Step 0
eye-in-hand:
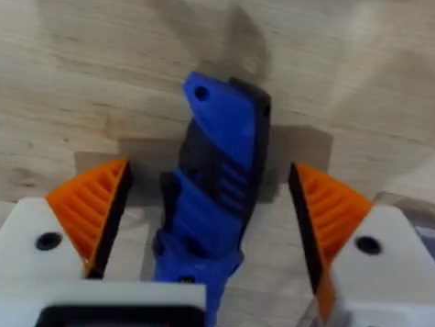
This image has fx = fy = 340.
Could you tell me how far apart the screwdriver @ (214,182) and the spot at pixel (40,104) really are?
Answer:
Approximately 10.6cm.
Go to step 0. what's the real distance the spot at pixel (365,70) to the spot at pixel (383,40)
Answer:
Roughly 1.7cm in a straight line.
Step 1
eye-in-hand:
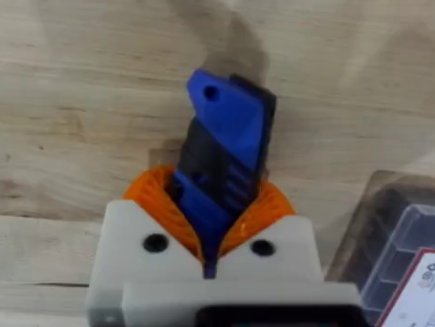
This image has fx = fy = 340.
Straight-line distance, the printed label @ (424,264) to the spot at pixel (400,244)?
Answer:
The distance is about 1.8cm.
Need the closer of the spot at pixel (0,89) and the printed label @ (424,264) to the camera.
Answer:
The spot at pixel (0,89) is nearer.
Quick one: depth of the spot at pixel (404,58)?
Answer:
Maybe 18.0cm.
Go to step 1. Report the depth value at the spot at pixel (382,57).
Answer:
The spot at pixel (382,57) sits about 17.9cm away.
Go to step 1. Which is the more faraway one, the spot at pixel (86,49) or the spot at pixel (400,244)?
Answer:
Probably the spot at pixel (400,244).
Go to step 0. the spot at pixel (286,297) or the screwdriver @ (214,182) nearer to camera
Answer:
The screwdriver @ (214,182), by the look of it.
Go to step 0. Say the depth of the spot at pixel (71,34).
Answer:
Close to 16.8cm.
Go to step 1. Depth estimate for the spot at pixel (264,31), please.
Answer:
Maybe 16.9cm.
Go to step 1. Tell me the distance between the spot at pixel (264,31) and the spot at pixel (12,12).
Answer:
Just about 12.4cm.
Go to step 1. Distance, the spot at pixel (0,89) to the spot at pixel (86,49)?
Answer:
About 5.3cm apart.
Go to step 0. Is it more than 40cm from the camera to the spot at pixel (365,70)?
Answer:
No
